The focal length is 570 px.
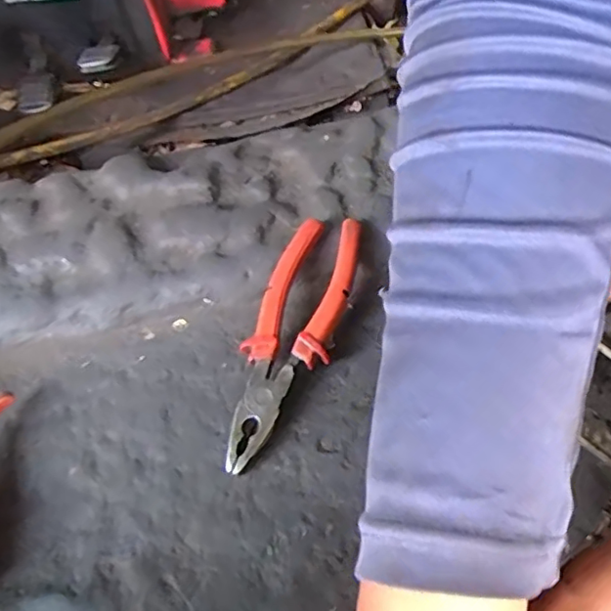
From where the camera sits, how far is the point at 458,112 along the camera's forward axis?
17.8cm

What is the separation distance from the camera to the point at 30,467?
0.39m

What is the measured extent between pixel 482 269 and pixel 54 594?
1.015ft

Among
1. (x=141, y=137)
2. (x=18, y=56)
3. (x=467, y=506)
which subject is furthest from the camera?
(x=18, y=56)

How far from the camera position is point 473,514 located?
0.14 m

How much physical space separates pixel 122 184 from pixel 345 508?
1.016ft

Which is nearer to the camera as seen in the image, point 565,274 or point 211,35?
point 565,274

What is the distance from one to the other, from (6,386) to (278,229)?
0.22 m

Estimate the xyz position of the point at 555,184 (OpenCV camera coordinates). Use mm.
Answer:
(79, -38, 169)

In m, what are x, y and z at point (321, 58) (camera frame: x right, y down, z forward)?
(0.028, -0.350, 0.814)

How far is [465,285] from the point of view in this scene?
16.5 centimetres

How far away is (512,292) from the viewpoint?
16.1 cm

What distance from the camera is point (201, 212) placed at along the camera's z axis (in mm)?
458

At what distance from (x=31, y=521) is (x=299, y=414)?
0.17 metres

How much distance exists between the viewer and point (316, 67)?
803 mm

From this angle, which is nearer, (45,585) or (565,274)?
(565,274)

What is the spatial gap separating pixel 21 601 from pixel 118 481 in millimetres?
75

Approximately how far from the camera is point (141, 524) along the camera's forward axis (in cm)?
35.8

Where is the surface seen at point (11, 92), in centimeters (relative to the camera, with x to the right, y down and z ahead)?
(-37.9, -28.2, 82.9)

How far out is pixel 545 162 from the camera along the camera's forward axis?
6.65 inches

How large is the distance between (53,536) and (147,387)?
102 mm

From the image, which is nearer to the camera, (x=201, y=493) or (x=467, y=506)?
(x=467, y=506)

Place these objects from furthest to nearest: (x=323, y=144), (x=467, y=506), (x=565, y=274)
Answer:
(x=323, y=144) → (x=565, y=274) → (x=467, y=506)
